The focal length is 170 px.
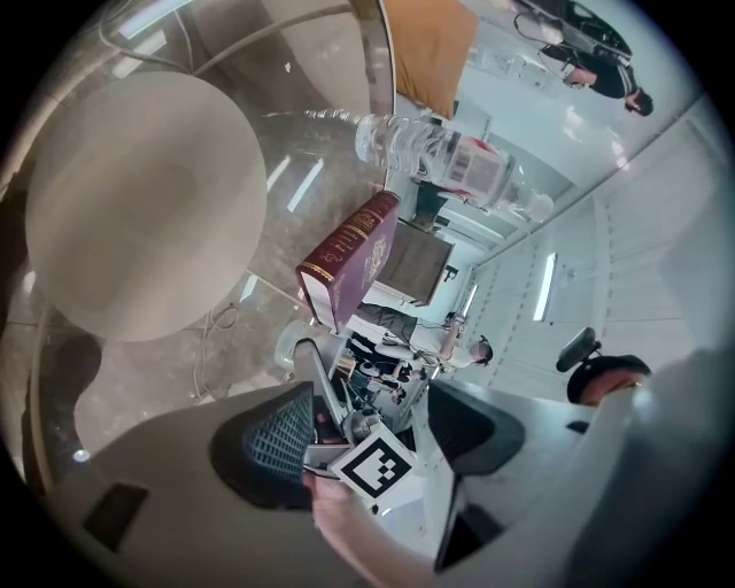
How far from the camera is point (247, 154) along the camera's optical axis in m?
0.249

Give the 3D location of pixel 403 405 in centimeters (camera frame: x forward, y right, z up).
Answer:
(495.2, 107.3, -353.2)

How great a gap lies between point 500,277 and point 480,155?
539.3 centimetres

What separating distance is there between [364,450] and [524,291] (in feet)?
14.171

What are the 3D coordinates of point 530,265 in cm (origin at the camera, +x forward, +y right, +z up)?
(298.9, 351.5, 65.9)

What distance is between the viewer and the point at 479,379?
125.90 inches

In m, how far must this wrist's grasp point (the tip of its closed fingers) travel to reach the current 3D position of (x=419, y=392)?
5.920

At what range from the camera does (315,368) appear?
171 mm

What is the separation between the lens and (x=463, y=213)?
13.570 feet

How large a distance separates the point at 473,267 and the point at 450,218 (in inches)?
79.93

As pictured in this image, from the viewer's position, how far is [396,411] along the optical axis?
483.5 cm

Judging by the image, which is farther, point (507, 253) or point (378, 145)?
point (507, 253)

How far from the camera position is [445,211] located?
14.576 ft

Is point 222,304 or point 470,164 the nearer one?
point 470,164

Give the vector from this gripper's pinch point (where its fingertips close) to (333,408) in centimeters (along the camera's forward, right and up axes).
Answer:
(4.9, -4.6, -6.3)

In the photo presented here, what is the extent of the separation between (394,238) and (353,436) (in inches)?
49.21

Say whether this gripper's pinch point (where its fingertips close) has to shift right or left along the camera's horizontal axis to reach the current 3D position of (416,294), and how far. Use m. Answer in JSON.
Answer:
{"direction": "right", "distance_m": 0.314}

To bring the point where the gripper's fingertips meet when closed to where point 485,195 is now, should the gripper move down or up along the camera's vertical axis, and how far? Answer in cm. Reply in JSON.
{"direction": "up", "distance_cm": 15.7}

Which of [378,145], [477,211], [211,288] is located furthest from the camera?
[477,211]

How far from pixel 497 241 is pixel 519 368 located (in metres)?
3.655

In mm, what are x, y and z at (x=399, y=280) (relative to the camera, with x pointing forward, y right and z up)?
(1211, 205, 106)

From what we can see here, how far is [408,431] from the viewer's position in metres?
4.182

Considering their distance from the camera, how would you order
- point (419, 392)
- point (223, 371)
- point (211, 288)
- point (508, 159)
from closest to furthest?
point (508, 159) < point (211, 288) < point (223, 371) < point (419, 392)

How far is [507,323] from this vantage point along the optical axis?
10.399ft

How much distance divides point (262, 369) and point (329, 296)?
1.110 m

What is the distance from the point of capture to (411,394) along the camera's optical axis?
4.993 m

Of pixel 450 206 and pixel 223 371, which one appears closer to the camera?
pixel 223 371
